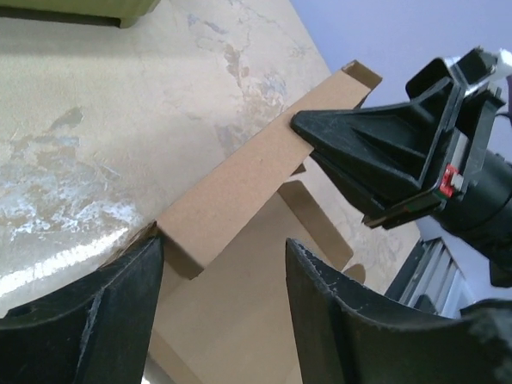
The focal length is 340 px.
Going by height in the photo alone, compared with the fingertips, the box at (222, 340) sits lower.
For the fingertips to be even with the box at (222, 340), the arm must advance 1.3cm.
